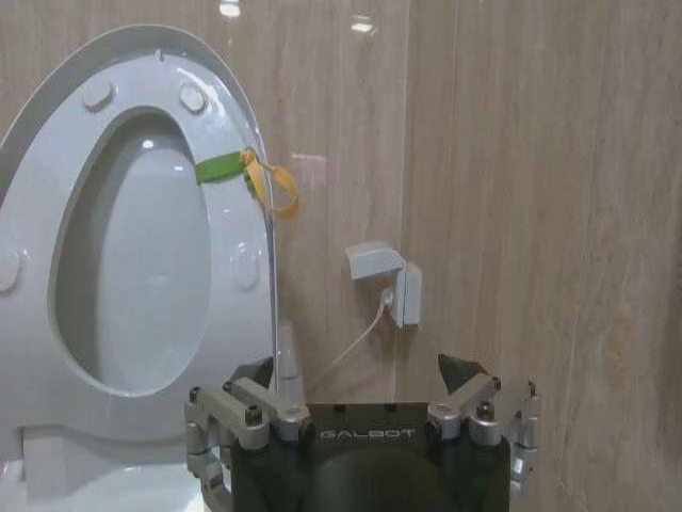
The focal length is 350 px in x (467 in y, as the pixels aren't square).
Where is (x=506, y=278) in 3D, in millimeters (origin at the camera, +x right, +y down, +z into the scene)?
(217, 13, 456)

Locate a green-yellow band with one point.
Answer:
(224,166)

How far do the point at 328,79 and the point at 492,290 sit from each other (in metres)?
0.535

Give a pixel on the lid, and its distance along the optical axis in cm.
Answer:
(237, 297), 44.2 cm

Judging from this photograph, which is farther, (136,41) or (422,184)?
(422,184)

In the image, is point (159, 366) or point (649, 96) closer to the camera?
point (649, 96)

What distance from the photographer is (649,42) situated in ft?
0.913

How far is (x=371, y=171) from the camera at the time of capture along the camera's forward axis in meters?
0.830

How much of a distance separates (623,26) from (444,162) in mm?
348

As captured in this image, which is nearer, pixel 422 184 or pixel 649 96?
pixel 649 96

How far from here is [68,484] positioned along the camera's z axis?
434 mm

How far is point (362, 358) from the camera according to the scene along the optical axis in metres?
0.838

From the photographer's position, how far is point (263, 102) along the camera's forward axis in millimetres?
787

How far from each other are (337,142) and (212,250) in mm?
441

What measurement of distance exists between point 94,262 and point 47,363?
0.116 m

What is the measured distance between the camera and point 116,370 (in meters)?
0.490

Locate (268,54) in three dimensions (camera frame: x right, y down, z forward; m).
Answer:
(-0.170, -0.358, 0.780)

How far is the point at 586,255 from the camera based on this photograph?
333mm

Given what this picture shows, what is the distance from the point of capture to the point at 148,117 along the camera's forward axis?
0.509 m
